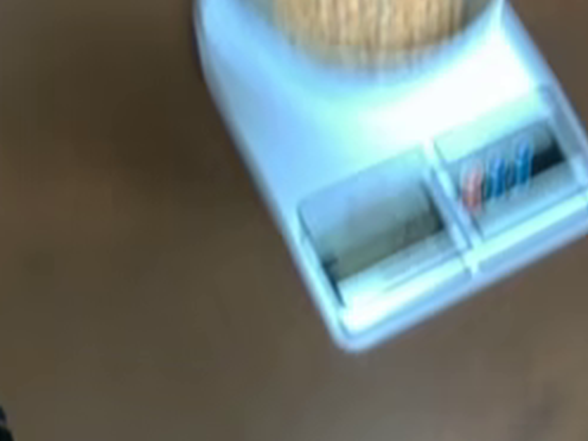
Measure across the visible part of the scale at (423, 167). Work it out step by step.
Physical size ≈ 14.3 cm
Edges: (234, 141), (508, 4)
Size in pixels = √((508 − 234)² + (141 − 4)²) = 306 px
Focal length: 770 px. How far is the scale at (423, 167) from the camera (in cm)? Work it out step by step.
Depth = focal length × physical size / size in pixels = 770 × 14.3 / 306 = 36.0 cm
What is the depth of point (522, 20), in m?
0.434
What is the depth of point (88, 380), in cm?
35.5
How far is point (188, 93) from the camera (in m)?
0.405
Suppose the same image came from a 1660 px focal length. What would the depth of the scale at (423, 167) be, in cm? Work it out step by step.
Depth = focal length × physical size / size in pixels = 1660 × 14.3 / 306 = 77.6 cm
